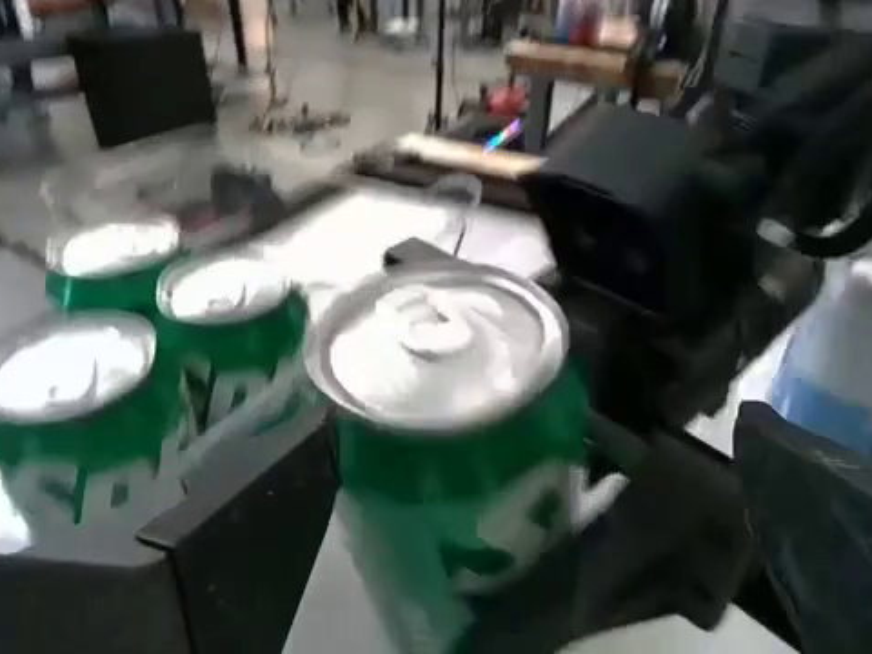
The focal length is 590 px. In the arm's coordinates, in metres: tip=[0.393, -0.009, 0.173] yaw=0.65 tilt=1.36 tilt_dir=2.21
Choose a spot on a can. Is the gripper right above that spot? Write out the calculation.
Can: pixel (445, 436)
Going straight down, the gripper lands at: (517, 586)
Offset right in the picture ≈ -0.017 m
Offset up in the picture ≈ 0.006 m
Picture right, in the arm's axes = (cos(yaw), sin(yaw)) = (cos(0.65), sin(0.65)) = (0.796, 0.605)
Picture up, in the arm's axes = (-sin(yaw), cos(yaw)) = (-0.605, 0.796)
Move = offset right × picture right + offset up × picture up = -0.017 × (0.796, 0.605) + 0.006 × (-0.605, 0.796) = (-0.017, -0.006) m
Goal = tip + move = (0.393, -0.009) + (-0.017, -0.006) = (0.376, -0.015) m
Length of the move = √((-0.017)² + (-0.006)²) = 0.018 m
Lined up (within 0.02 m)? 0.018 < 0.02, so yes
